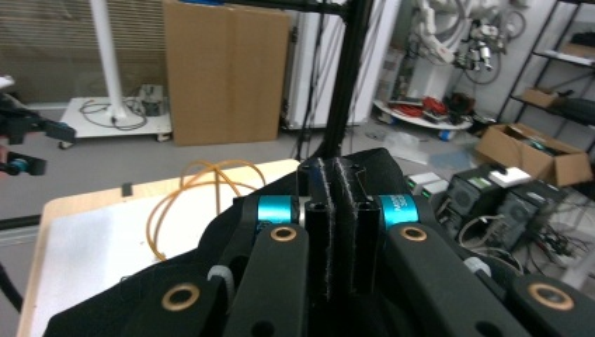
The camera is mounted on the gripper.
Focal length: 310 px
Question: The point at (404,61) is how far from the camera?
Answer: Approximately 305.1 centimeters

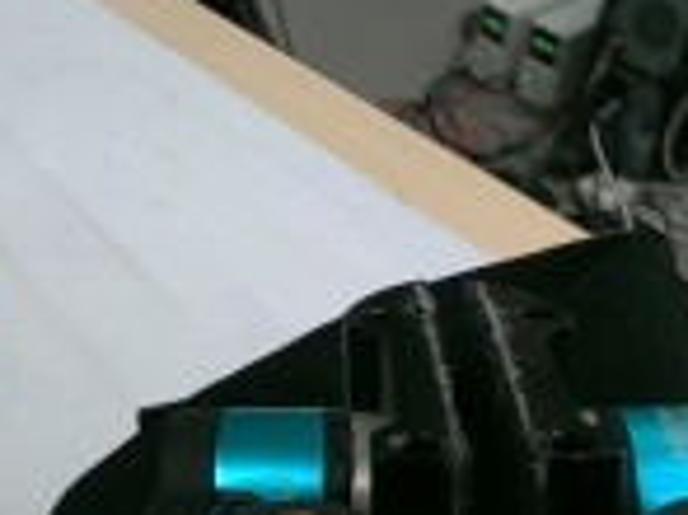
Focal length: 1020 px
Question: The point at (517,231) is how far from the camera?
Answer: Approximately 49.0 centimeters

